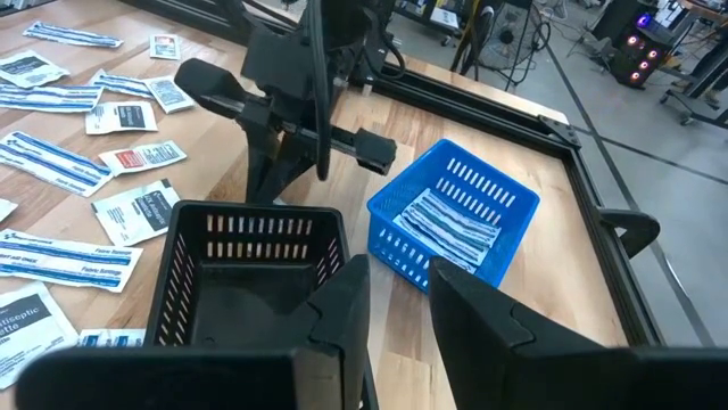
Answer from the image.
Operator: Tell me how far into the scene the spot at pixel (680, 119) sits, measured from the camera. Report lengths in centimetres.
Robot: 352.5 centimetres
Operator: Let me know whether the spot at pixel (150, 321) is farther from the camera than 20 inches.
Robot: no
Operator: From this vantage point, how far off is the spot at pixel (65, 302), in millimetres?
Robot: 231 millimetres
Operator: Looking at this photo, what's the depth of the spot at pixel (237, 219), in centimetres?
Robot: 25.8 centimetres
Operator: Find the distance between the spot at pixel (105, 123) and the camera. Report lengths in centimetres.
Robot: 34.5 centimetres
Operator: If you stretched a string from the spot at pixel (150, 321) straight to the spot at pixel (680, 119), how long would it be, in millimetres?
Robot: 4680 millimetres
